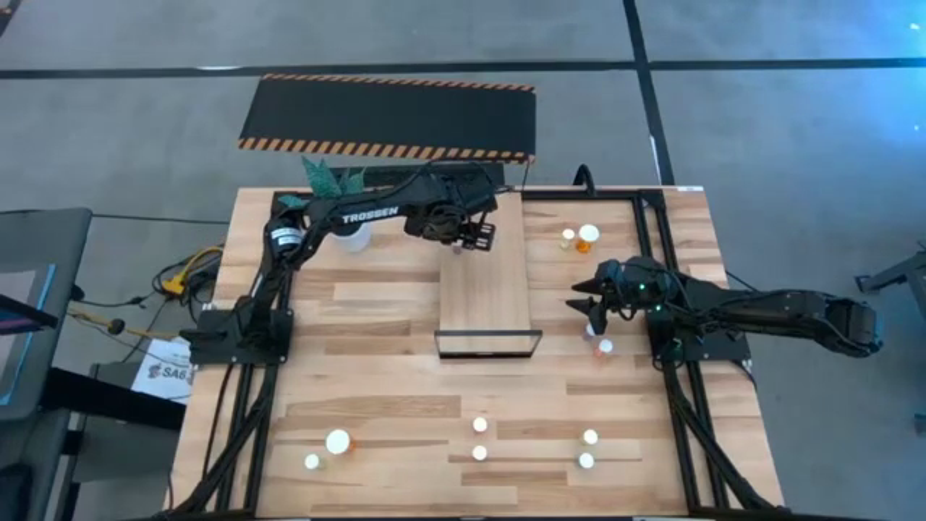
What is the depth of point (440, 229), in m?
0.857
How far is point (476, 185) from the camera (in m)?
0.822
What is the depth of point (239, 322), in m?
0.910
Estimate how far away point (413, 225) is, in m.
0.953
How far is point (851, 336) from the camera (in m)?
0.732
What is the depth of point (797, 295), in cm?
76.3
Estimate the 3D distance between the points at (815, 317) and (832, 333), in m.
0.039
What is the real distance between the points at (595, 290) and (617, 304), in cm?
8.9
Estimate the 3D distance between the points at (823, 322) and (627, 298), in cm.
31.5
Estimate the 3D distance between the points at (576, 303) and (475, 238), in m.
0.263
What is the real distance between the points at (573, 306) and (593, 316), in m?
0.093
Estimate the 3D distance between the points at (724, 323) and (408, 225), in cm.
64.1
